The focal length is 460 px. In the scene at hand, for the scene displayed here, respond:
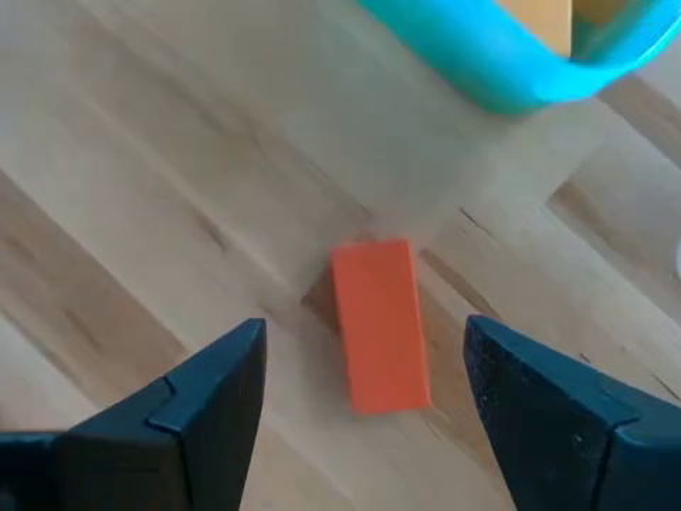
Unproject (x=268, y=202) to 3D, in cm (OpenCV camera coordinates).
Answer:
(-2.8, -2.1, 18.2)

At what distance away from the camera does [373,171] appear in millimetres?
181

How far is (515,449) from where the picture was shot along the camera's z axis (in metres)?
0.083

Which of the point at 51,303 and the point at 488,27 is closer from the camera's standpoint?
the point at 488,27

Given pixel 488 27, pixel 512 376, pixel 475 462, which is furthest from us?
pixel 475 462

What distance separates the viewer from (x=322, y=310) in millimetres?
180

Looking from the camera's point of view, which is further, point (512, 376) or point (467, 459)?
point (467, 459)

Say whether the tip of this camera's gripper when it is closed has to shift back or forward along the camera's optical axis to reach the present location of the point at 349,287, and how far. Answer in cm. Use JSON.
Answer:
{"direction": "forward", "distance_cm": 5.6}

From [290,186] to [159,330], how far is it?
7.8cm

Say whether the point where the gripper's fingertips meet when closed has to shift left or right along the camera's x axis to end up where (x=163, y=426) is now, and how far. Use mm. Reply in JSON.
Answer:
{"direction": "left", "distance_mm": 30}

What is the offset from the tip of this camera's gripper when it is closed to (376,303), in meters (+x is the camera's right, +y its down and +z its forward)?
(0.005, -0.002, 0.056)

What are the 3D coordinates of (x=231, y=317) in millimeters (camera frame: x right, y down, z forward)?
(-43, 25, 182)

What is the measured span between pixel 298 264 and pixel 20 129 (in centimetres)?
12.9

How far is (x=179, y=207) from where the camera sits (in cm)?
18.3

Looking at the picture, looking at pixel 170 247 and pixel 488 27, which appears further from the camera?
pixel 170 247

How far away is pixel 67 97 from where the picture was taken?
18.6 cm

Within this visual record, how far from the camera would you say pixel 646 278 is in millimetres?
176

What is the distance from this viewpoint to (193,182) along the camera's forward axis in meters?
0.183

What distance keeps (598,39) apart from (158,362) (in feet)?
0.676

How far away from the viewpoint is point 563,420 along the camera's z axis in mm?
69

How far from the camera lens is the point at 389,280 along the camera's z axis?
0.540 feet

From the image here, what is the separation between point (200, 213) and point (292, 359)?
6.9cm

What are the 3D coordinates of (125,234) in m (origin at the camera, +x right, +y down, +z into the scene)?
(-0.087, -0.008, 0.184)

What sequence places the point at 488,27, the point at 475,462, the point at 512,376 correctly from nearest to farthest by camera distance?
the point at 512,376
the point at 488,27
the point at 475,462

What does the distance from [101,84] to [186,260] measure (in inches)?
3.18

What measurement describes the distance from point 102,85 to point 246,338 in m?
0.150

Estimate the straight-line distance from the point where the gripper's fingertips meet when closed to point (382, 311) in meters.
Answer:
0.056
